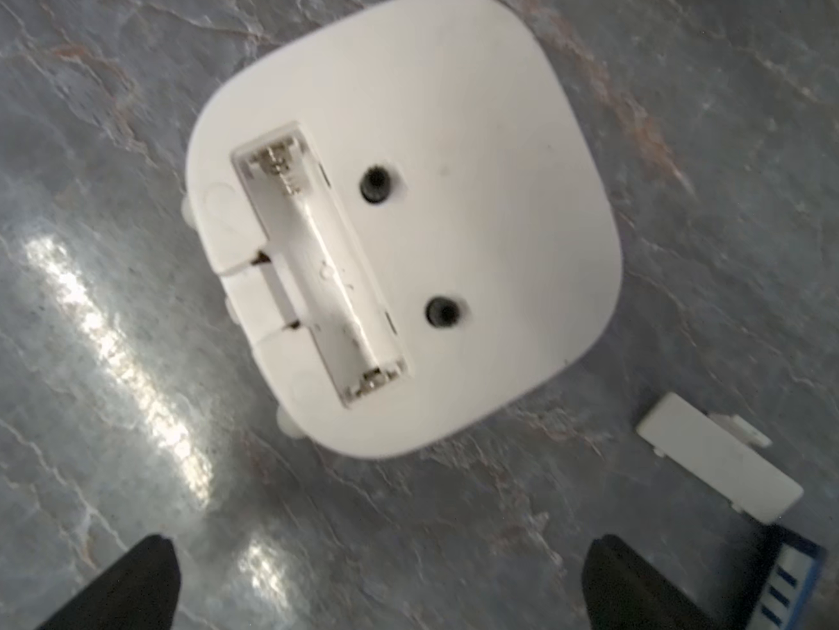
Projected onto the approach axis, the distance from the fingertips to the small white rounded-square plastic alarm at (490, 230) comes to 0.033 m.
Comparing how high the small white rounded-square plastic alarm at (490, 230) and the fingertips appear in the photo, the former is higher.
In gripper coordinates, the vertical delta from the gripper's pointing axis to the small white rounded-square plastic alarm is 0.061 m up.
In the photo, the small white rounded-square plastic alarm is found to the right of the gripper.
